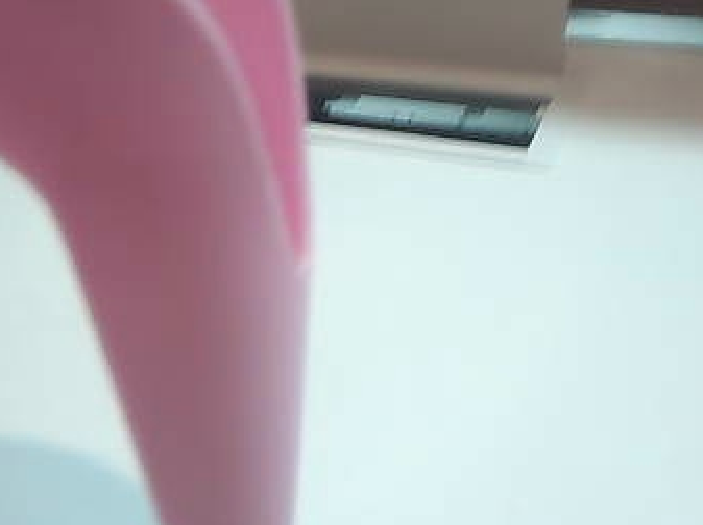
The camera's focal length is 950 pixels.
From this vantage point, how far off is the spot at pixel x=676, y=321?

356 millimetres

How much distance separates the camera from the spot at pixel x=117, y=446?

315 millimetres

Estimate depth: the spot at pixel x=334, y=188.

451 millimetres

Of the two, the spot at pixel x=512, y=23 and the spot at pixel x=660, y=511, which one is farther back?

the spot at pixel x=512, y=23

